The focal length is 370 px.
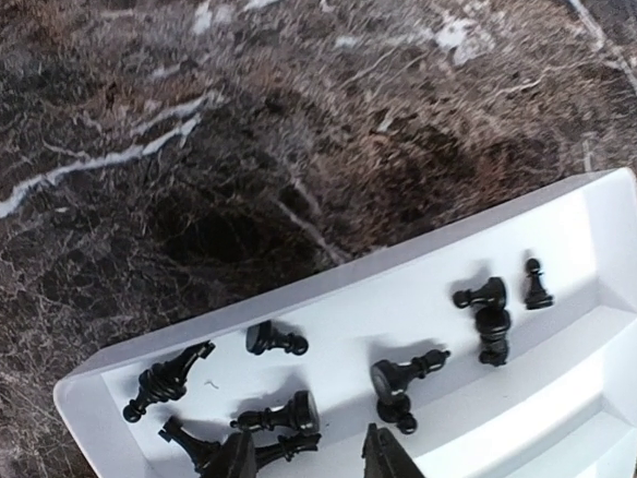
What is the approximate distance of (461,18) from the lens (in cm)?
15.6

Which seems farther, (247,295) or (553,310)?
(553,310)

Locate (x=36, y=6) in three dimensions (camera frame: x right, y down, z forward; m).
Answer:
(-0.138, -0.118, 0.123)

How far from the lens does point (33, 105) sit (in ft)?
0.420

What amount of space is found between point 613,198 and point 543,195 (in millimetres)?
48

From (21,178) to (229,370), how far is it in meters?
0.127

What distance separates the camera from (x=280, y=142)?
0.147m

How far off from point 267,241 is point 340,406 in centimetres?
7.9

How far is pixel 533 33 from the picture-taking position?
163 mm

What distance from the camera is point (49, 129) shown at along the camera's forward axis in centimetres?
13.0

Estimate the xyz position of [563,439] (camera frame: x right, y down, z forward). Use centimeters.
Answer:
(15.7, 12.5, 17.9)

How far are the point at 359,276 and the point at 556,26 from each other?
0.631 feet

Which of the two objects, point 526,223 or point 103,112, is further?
point 526,223

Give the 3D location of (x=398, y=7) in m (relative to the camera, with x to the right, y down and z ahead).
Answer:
(0.039, -0.109, 0.151)

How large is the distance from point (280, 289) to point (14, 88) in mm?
158

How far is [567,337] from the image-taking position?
16.2cm

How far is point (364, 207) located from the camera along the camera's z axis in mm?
153

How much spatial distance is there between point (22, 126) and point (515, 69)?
24.1 cm

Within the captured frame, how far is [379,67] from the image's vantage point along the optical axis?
0.151 metres

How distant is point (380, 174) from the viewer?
0.153m
